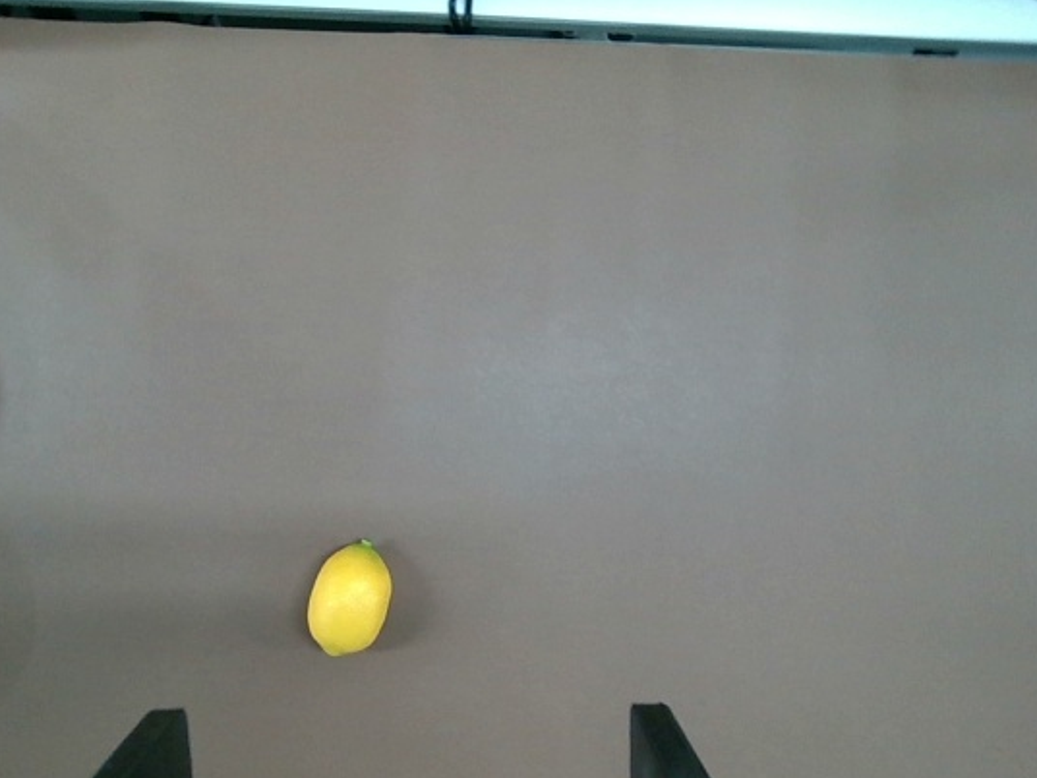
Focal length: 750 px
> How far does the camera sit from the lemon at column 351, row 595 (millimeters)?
571
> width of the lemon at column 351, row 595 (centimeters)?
6.0
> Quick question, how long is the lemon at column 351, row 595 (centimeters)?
9.1
